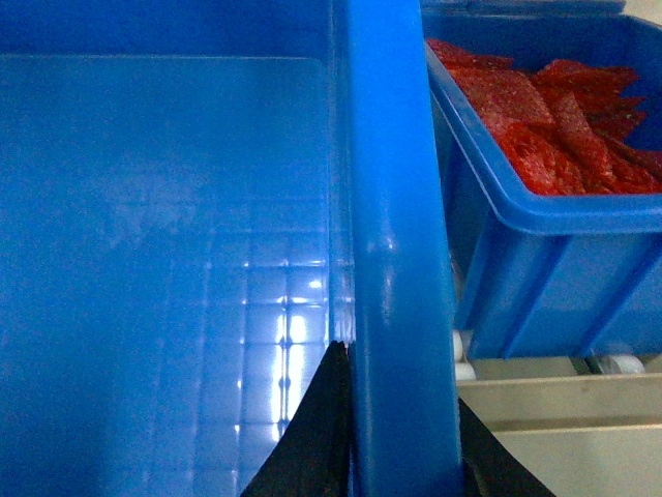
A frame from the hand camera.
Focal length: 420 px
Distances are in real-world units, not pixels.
Q: Any idea how far the spot at (89,143) is from the spot at (620,329)? No need to be exact. Don't use digits.
A: sixteen inches
Q: From where this photo was taken, how far away is the spot at (317,443)? No need to be exact. Don't use digits.
A: three inches
Q: Let me know the depth of the spot at (14,67). No need to be exact. Don't use digits.
A: eleven inches
Q: Quick sanity check: the spot at (89,143) more than 23 inches out from the camera?
A: no
Q: What distance is the spot at (123,209) from the camera at? No need to be exact. Don't use digits.
A: ten inches
